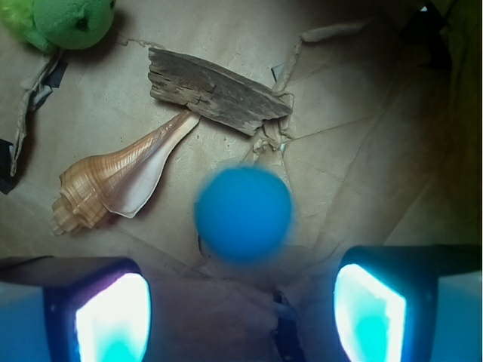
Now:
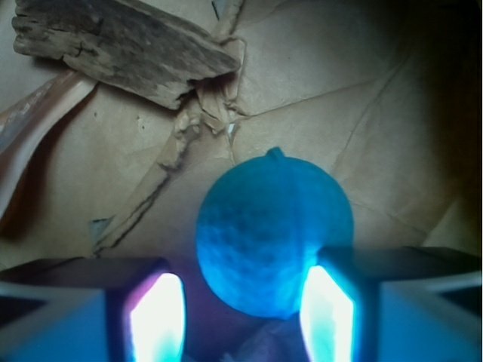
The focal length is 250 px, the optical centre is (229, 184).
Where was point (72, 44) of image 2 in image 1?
[194, 97]
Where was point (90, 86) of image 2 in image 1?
[197, 120]
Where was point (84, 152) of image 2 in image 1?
[191, 160]
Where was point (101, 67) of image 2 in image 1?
[211, 111]
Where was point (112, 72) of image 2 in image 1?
[218, 114]
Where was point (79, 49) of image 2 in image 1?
[198, 100]
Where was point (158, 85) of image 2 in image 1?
[245, 122]
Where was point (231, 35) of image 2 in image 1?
[284, 91]
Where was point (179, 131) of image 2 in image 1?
[256, 148]
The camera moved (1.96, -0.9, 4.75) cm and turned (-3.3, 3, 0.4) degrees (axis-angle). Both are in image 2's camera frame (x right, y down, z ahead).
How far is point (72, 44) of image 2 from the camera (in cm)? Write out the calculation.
Match in image 1: (194, 97)
Lens distortion: too large to triangulate
Depth: about 6.2 cm
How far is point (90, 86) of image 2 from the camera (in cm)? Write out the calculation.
Match in image 1: (197, 120)
Lens distortion: too large to triangulate
Depth: about 7.3 cm
